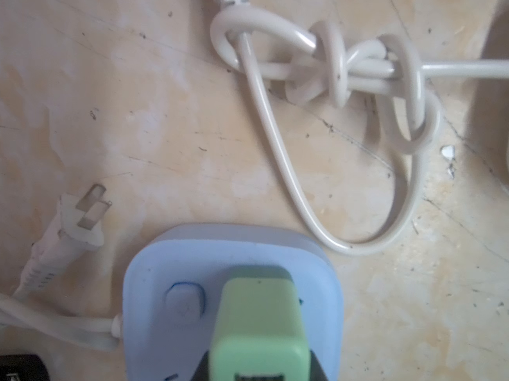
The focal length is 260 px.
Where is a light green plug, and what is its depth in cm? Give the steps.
Position in the image: (260, 354)
Edges: (208, 359), (310, 359)
Apparent span = 310 - 208 = 102 px
Actual span ≈ 2.5 cm
Distance from the camera = focal length × actual span / apparent span = 260 × 2.5 / 102 = 6.4 cm
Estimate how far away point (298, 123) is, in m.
0.127
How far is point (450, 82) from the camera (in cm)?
11.9
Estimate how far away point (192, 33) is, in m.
0.121
